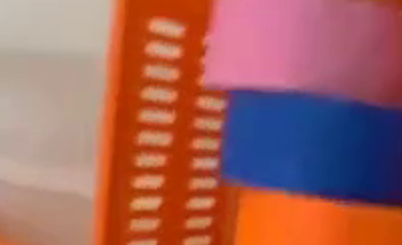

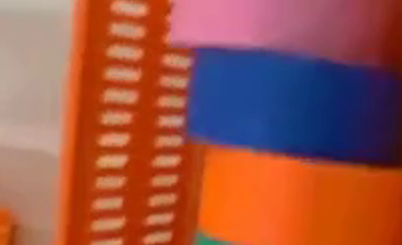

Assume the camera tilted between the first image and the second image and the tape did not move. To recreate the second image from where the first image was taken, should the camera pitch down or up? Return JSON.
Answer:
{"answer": "down"}
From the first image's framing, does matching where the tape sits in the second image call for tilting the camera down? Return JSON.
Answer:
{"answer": "yes"}
